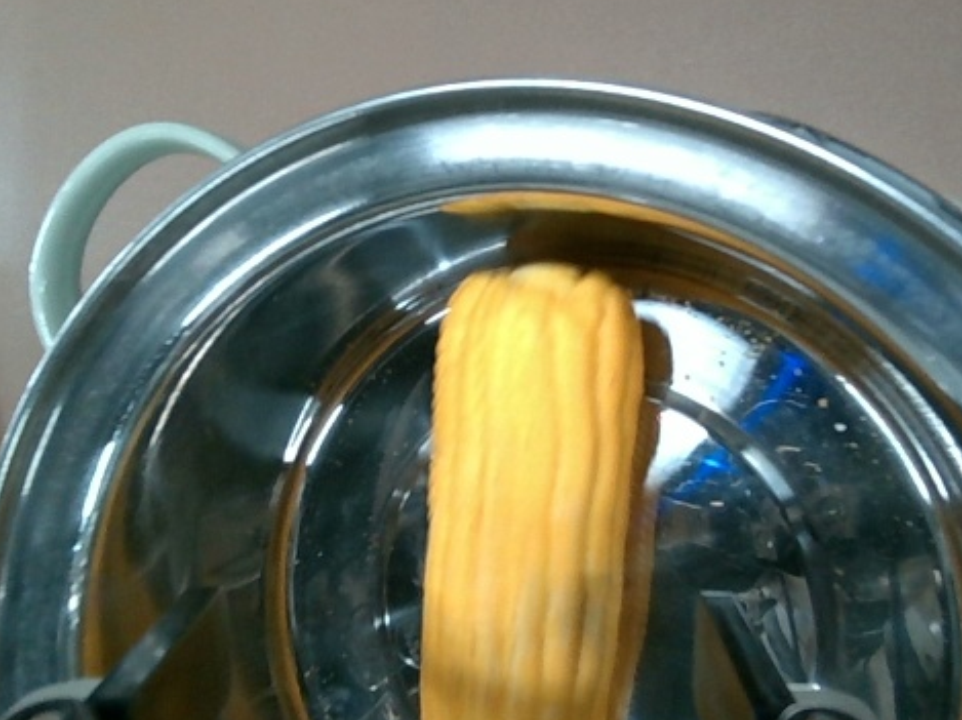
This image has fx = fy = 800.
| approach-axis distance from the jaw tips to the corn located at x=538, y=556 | 11 millimeters |
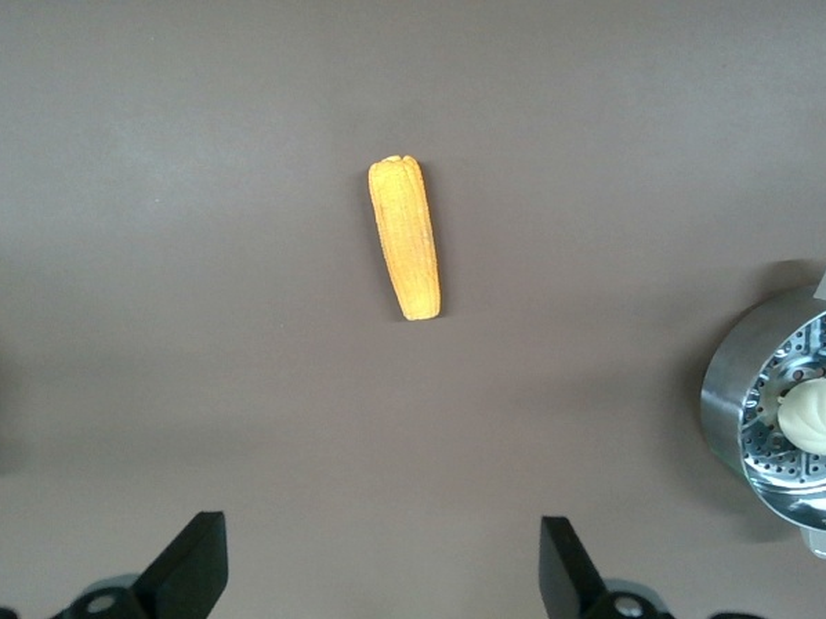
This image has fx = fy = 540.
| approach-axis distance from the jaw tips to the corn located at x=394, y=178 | 340 millimeters |
